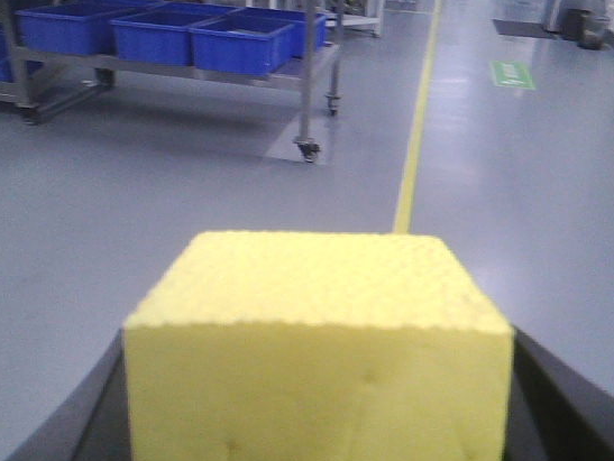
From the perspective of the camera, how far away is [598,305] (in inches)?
67.22

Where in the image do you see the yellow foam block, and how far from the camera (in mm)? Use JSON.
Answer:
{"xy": [319, 388], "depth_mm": 76}

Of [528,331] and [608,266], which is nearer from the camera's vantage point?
[528,331]

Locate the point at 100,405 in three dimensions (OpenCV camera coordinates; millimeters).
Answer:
(-32, 27, 89)

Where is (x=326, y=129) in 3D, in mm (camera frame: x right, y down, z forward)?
(99, -532, 2894)

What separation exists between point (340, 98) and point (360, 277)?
3323mm

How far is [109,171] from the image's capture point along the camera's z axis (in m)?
2.41

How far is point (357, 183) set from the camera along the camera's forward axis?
93.01 inches

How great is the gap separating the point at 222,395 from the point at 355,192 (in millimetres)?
2233

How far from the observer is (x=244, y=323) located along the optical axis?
7.4 cm

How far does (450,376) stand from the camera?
0.08 m

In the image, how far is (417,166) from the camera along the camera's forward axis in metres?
2.52

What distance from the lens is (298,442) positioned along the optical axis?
3.10 inches

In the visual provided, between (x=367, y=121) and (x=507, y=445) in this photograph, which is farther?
(x=367, y=121)

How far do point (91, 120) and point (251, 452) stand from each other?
3.10 m

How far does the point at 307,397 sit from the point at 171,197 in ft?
7.25

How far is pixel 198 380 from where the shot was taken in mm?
76

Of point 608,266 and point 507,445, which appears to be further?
point 608,266
